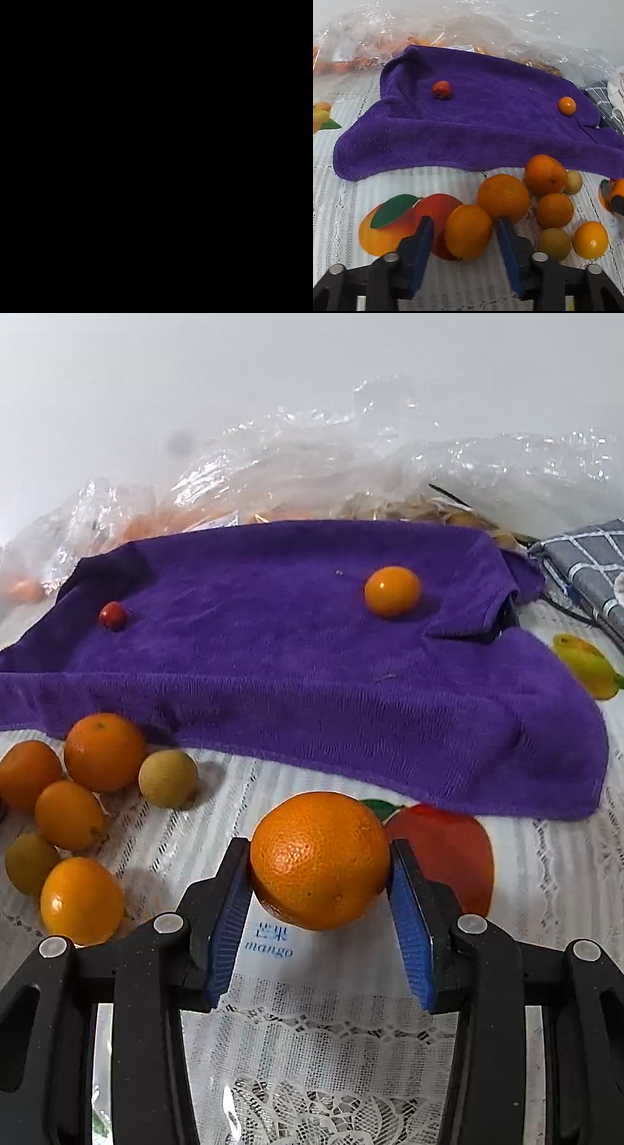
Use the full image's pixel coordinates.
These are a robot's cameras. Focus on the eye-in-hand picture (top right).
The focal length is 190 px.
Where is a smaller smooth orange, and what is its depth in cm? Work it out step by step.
Position in the image: (468, 232)
Endpoints: (444, 229), (491, 234)
Size in the image = √((491 - 444)² + (234 - 229)²) = 47 px
True size ≈ 2.9 cm
Depth = focal length · true size / size in the image = 190 · 2.9 / 47 = 11.7 cm
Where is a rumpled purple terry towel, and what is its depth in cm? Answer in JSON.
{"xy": [468, 132], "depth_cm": 14.5}
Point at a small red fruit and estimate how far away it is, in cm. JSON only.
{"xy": [441, 89], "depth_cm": 20.6}
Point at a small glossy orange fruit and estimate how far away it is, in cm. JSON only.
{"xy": [567, 106], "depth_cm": 26.1}
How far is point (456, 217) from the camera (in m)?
0.113
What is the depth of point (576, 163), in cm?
19.5
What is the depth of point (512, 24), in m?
0.288
